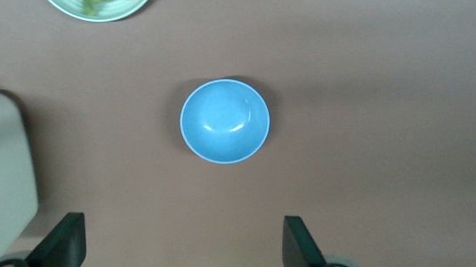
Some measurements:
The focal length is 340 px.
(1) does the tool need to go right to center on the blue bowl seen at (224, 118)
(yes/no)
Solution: Yes
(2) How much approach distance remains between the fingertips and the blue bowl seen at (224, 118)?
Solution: Roughly 15.6 inches
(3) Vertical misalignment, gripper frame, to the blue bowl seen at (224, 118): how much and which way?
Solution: Up by 0.3 inches
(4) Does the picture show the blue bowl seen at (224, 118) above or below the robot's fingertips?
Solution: Above
